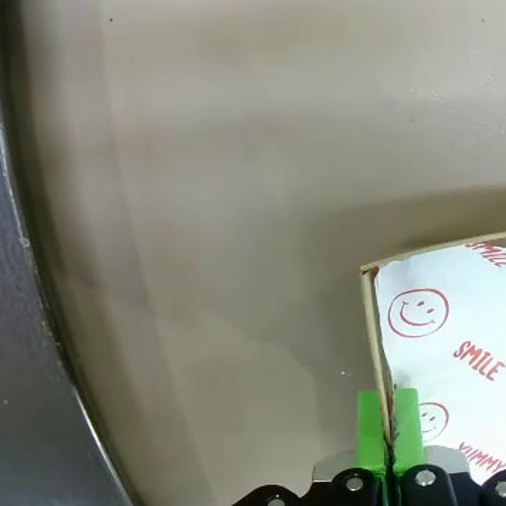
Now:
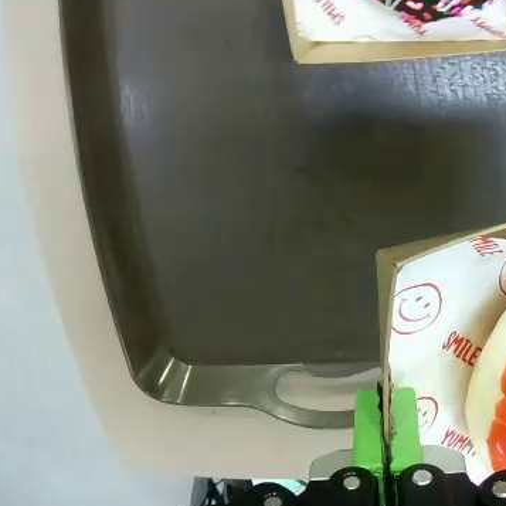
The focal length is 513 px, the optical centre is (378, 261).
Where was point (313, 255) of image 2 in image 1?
out of view
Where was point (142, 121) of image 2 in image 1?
out of view
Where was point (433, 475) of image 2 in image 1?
on the gripper
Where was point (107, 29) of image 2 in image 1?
out of view
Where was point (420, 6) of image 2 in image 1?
out of view
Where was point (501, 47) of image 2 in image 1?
out of view
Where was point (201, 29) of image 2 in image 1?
out of view
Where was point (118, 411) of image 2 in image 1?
out of view
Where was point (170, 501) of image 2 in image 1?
out of view
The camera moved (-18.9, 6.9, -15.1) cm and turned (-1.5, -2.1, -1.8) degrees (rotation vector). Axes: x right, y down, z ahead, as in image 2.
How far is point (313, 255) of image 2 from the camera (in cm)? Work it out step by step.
Same point in image 1: out of view, so can't triangulate
Depth by eye ≈ 32.3 cm
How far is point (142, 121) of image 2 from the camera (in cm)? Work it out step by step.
Same point in image 1: out of view, so can't triangulate
Depth by eye ≈ 28.7 cm
